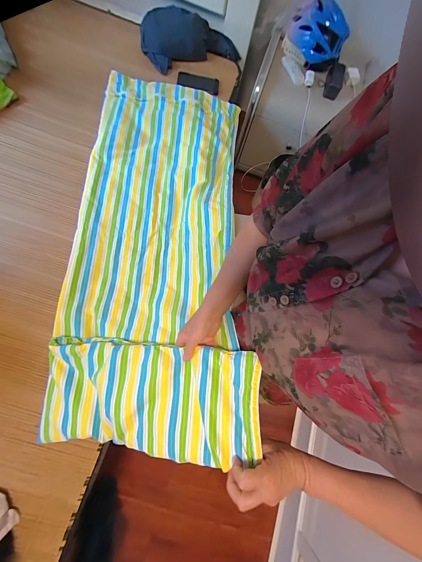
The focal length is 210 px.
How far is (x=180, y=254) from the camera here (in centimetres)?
60.7

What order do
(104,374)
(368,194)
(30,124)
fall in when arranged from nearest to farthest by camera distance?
(368,194) < (104,374) < (30,124)

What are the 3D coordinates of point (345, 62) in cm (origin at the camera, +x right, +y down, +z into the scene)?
(56.9, -92.3, 87.9)

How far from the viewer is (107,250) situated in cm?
59.5

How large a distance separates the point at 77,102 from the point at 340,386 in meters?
1.197

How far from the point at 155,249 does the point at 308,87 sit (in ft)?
3.103

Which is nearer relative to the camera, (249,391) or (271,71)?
(249,391)

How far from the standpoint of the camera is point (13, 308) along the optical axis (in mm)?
543

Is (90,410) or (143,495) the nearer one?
(90,410)

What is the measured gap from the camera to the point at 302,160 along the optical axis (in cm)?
27.3

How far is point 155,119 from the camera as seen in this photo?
73.0 cm

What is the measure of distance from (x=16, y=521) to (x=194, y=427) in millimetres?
444

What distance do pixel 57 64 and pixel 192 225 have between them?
88.7 centimetres

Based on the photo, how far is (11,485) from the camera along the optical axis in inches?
17.57

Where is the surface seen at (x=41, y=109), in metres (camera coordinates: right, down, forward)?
(-0.612, -0.619, 0.739)

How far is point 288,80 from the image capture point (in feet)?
2.782

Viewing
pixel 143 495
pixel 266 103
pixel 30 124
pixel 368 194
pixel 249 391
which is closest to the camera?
pixel 368 194

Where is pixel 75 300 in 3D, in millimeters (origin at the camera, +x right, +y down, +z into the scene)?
(-363, 52, 546)

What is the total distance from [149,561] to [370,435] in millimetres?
1107

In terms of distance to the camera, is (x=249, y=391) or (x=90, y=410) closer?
(x=249, y=391)

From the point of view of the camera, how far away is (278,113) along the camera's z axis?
3.150 feet

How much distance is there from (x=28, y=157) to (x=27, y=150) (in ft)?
0.087

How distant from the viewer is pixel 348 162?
0.196 meters
